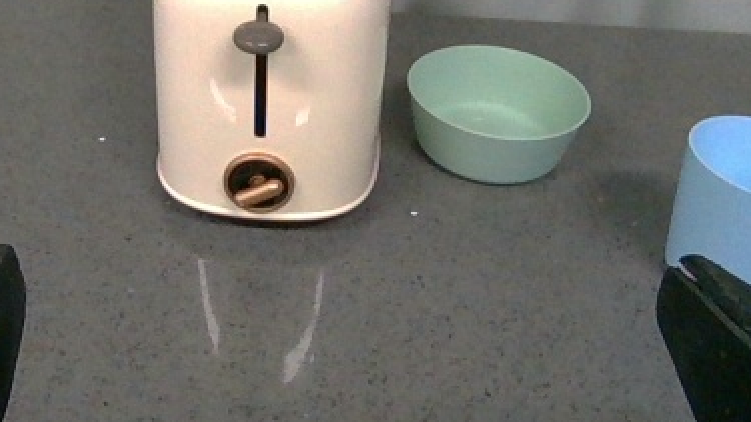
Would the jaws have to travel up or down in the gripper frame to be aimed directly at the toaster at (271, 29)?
down
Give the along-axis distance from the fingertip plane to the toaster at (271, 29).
27.4 cm
